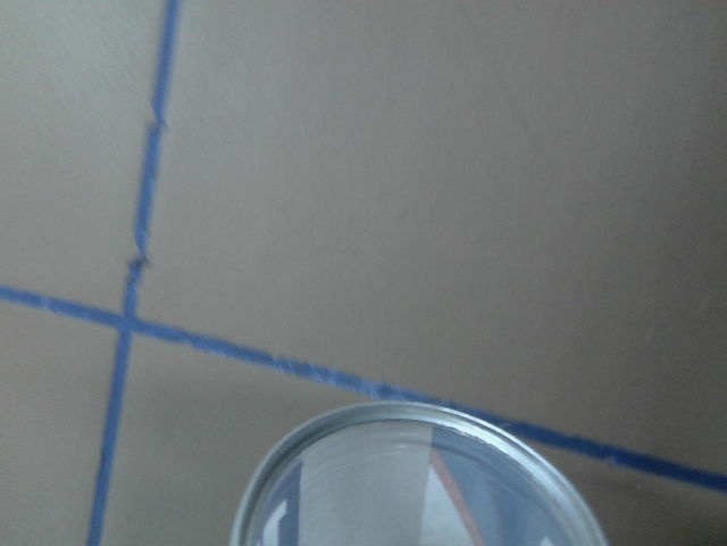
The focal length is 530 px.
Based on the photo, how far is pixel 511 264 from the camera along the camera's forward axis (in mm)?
289

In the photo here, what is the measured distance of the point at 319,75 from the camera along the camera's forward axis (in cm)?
29.5

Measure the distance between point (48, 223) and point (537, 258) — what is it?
297 millimetres

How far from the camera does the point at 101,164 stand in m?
0.322

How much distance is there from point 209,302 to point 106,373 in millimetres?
86

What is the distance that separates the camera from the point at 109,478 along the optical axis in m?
0.343

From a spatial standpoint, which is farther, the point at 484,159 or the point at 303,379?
the point at 303,379

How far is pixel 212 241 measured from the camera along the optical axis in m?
0.315

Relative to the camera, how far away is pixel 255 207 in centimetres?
30.9

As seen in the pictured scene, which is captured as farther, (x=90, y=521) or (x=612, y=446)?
(x=90, y=521)

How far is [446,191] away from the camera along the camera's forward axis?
0.291m

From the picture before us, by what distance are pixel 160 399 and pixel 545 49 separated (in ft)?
0.989

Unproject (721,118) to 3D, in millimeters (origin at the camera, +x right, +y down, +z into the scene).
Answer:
(181, -79, 265)

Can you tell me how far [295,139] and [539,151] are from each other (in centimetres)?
13.4

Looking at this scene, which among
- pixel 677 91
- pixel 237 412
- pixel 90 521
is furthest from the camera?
pixel 90 521

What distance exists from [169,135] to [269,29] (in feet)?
0.279

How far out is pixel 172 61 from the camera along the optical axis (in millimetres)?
308

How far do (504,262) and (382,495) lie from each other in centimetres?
14.9

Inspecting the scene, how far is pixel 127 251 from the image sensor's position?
32.5 cm

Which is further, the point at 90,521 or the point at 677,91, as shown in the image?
the point at 90,521

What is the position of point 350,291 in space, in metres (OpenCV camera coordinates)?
(-0.008, 0.009, 0.305)

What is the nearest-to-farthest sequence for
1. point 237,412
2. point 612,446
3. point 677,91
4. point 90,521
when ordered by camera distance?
point 677,91 < point 612,446 < point 237,412 < point 90,521

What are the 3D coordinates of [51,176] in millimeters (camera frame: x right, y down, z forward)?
(-194, -62, 328)
